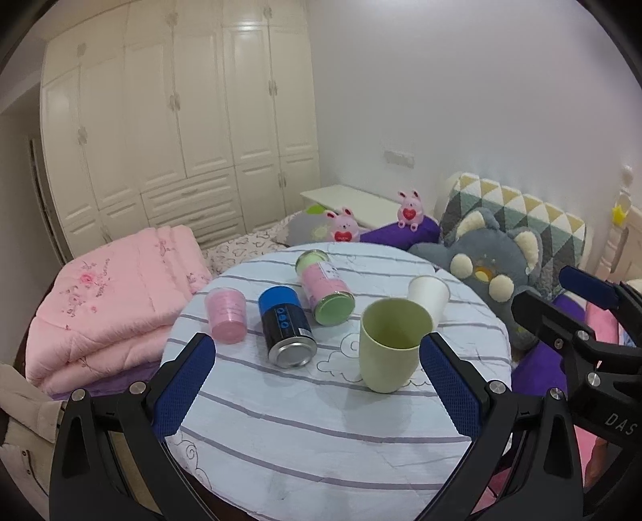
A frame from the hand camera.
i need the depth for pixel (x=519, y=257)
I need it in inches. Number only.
25.2

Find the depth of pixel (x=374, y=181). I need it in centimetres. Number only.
166.7

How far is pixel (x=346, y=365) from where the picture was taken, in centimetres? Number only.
31.1

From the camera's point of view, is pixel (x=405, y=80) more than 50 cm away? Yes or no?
yes

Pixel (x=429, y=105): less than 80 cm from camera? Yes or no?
no

